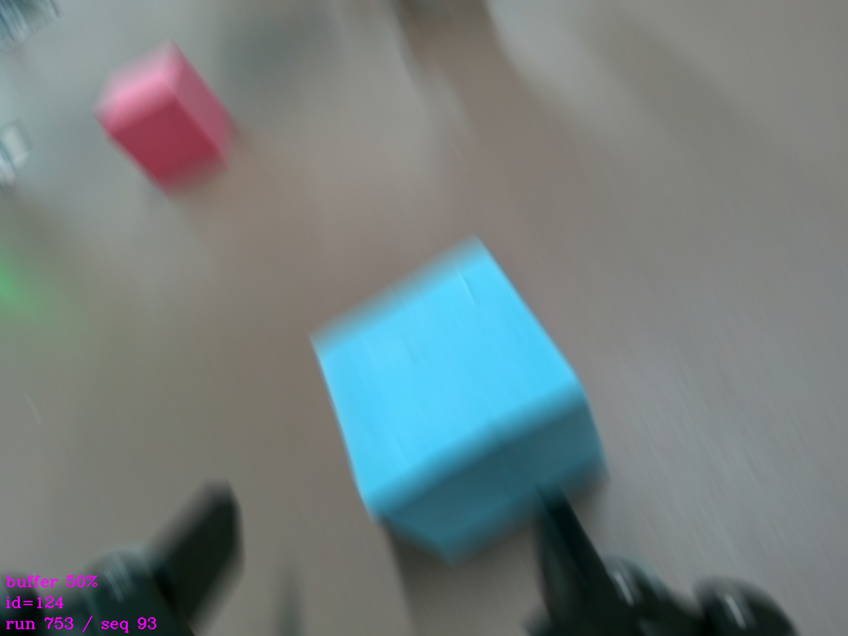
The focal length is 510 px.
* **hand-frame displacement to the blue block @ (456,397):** 0.7 inches to the right / 1.7 inches up / 1.0 inches back
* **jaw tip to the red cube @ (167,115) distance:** 12.8 inches
